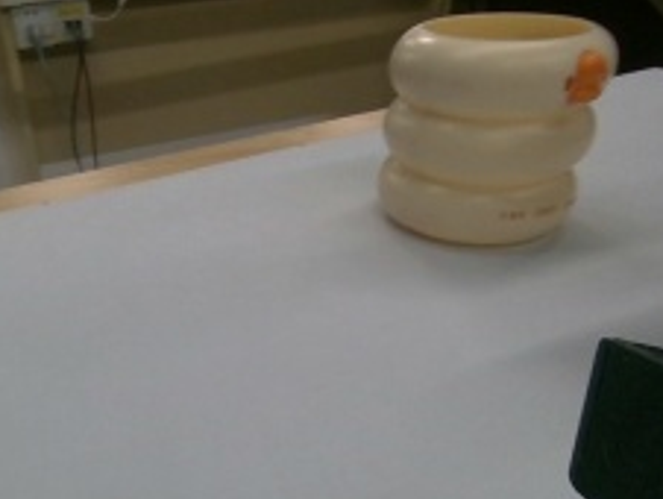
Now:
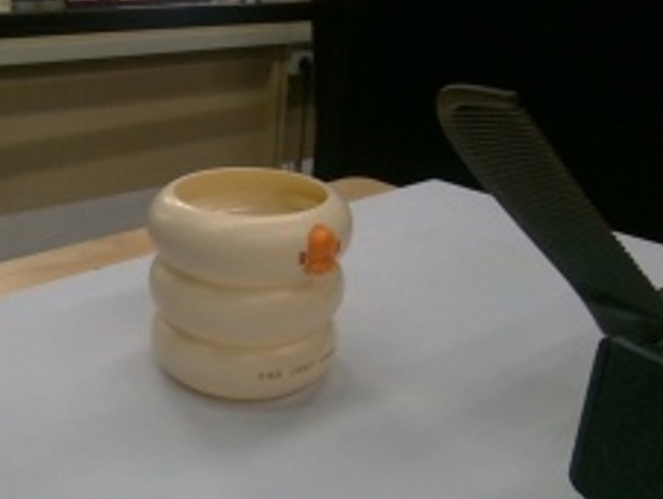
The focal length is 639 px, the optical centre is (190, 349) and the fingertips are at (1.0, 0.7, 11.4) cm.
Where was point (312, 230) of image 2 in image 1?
[581, 54]
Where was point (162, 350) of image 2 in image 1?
[391, 201]
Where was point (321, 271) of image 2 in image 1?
[585, 99]
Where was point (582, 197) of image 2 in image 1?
out of view
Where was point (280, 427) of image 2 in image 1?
[517, 267]
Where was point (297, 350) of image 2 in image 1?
[542, 192]
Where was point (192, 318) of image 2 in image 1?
[433, 158]
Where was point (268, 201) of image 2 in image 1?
[527, 33]
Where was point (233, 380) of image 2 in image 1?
[472, 221]
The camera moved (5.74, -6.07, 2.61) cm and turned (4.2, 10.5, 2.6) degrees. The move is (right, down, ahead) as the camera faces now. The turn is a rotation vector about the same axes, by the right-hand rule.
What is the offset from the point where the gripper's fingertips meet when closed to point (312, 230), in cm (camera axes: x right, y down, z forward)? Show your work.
In image 1: (581, 54)
Lens distortion: small
With the camera's turn undone = (581, 54) rotated by (-4.2, -10.5, -2.6) degrees = (415, 118)
Shift in y = 118 - 230 = -112 px
Pixels from centre = 118 - 349 = -231 px
Depth = (focal length * move down - pixels from centre * move ahead) / shift = (639 * (-6.07) - (-231) * 2.61) / (-112) = (-3878.73 - (-602.91)) / (-112) = -3275.82 / (-112) = 29.2 cm
Right of the camera = (x - centre x) * depth / focal length = (312 - 190) * 29.2 / 639 = 5.6 cm
Down from the camera = (y - centre y) * depth / focal length = (230 - 349) * 29.2 / 639 = -5.4 cm
Offset = (right, down, depth) - fingertips = (5.6, -5.4, 29.2) - (1.0, 0.7, 11.4) = (4.6, -6.1, 17.8) cm
If I closed now, would that point be between the fingertips? no
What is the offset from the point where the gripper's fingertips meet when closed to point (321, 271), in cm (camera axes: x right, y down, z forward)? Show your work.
In image 1: (585, 99)
Lens distortion: small
With the camera's turn undone = (585, 99) rotated by (-4.2, -10.5, -2.6) degrees = (422, 157)
Shift in y = 157 - 271 = -114 px
Pixels from centre = 157 - 349 = -192 px
Depth = (focal length * move down - pixels from centre * move ahead) / shift = (639 * (-6.07) - (-192) * 2.61) / (-114) = (-3878.73 - (-501.12)) / (-114) = -3377.61 / (-114) = 29.6 cm
Right of the camera = (x - centre x) * depth / focal length = (321 - 190) * 29.6 / 639 = 6.1 cm
Down from the camera = (y - centre y) * depth / focal length = (271 - 349) * 29.6 / 639 = -3.6 cm
Offset = (right, down, depth) - fingertips = (6.1, -3.6, 29.6) - (1.0, 0.7, 11.4) = (5.1, -4.3, 18.2) cm
If I closed now, would that point be between the fingertips? no
